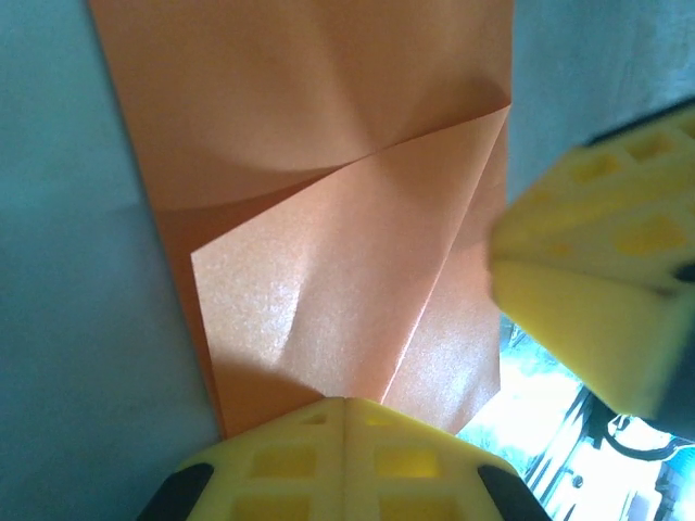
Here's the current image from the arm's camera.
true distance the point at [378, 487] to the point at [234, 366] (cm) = 3
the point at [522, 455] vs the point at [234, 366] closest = point at [234, 366]
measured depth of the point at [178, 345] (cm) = 6
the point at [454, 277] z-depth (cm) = 12
